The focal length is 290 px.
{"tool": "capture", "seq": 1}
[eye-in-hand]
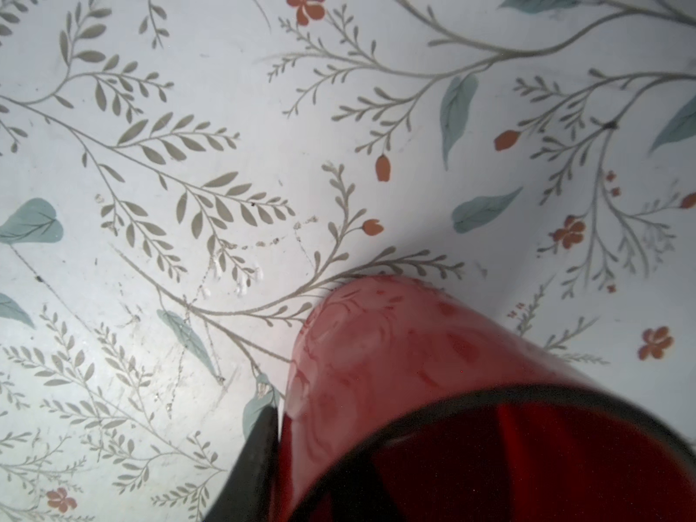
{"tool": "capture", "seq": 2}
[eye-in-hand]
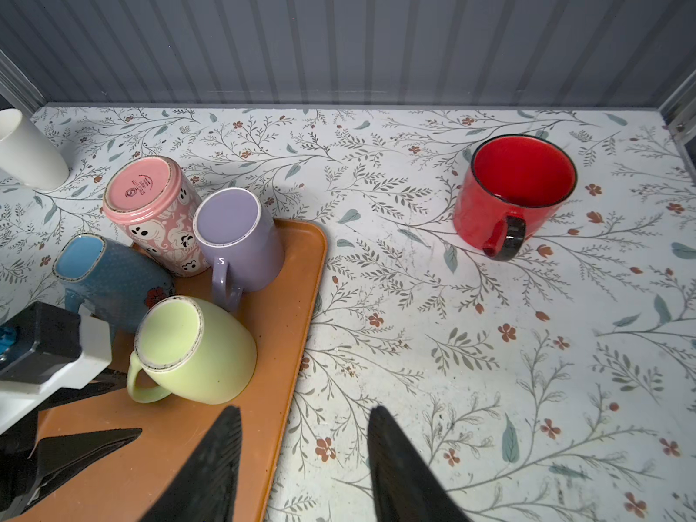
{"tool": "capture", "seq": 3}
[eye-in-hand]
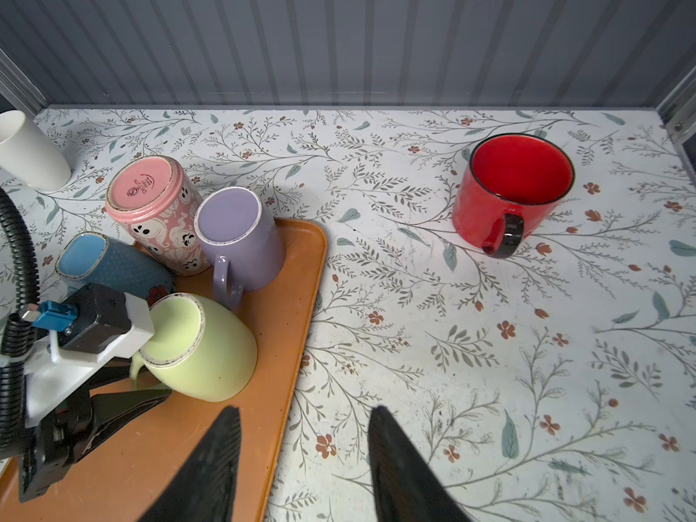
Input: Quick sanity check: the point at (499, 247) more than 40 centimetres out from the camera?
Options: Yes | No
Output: No
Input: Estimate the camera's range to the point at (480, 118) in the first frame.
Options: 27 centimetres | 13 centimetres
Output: 13 centimetres
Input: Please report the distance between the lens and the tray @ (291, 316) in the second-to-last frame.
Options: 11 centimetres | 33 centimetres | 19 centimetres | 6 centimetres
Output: 33 centimetres
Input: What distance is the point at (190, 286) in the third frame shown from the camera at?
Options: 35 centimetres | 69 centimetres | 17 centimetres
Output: 35 centimetres
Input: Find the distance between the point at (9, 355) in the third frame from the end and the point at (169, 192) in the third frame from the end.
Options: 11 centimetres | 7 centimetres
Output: 11 centimetres
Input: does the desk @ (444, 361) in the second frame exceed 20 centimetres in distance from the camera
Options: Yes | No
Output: Yes
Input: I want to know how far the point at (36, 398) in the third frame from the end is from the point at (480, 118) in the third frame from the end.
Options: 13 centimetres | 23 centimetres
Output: 23 centimetres
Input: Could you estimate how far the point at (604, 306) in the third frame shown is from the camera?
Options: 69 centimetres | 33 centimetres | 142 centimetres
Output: 33 centimetres
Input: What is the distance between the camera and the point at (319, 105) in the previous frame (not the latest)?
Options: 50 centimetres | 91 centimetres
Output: 50 centimetres
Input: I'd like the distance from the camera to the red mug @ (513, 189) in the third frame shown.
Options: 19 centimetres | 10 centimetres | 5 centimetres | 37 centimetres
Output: 37 centimetres
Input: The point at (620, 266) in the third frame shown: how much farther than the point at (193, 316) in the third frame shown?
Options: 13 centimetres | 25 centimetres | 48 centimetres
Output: 13 centimetres
